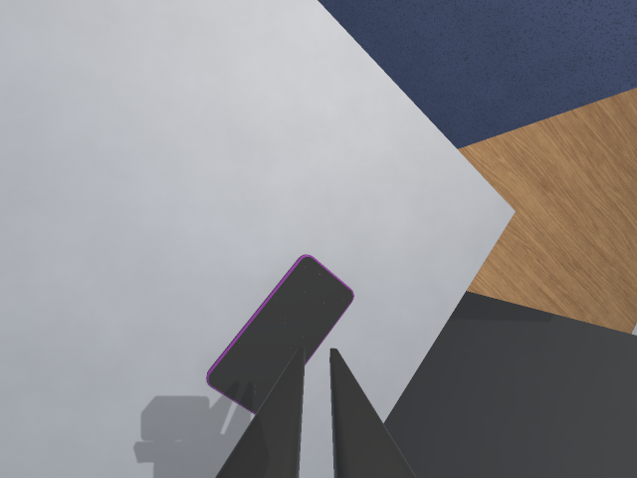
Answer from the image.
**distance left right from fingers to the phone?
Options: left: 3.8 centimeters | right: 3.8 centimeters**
left: 3.8 centimeters

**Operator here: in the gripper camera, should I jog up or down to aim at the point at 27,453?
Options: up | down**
down

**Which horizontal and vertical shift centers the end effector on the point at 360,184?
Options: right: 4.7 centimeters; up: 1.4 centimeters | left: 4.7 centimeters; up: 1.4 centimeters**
right: 4.7 centimeters; up: 1.4 centimeters

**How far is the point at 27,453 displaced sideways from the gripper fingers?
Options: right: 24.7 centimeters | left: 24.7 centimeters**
left: 24.7 centimeters

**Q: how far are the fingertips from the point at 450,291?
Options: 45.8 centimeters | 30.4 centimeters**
30.4 centimeters

